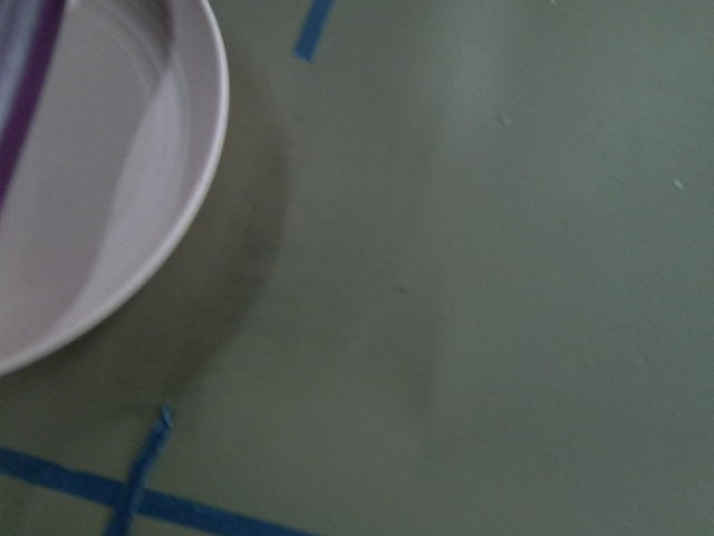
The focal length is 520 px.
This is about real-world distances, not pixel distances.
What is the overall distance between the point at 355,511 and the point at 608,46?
24.9 centimetres

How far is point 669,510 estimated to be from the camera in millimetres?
212

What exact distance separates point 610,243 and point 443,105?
0.100 m

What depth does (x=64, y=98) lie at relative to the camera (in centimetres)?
23.5

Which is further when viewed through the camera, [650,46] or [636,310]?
[650,46]

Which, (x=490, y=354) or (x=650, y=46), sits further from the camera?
(x=650, y=46)

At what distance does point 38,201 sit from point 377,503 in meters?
0.192

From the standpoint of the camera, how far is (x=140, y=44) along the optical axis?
0.241 m

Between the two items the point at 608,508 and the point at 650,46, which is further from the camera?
the point at 650,46

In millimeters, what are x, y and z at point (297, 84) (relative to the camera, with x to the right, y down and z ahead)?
(-28, -87, 242)

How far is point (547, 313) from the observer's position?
0.741ft

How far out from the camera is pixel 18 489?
200 millimetres

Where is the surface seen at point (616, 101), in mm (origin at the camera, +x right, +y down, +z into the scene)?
(126, -83, 252)

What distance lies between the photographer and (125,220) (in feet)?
0.735

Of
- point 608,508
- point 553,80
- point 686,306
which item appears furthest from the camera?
point 553,80

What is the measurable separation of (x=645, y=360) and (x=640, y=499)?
57 mm

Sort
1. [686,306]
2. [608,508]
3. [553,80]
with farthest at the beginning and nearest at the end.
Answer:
[553,80] > [686,306] > [608,508]

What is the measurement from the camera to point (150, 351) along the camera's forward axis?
0.213 metres

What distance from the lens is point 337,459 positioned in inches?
8.19

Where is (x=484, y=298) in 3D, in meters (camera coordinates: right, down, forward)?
(0.055, 0.012, 0.225)

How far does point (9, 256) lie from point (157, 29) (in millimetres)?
120

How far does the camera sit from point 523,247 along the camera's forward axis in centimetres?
23.2

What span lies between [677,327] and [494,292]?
0.084 metres
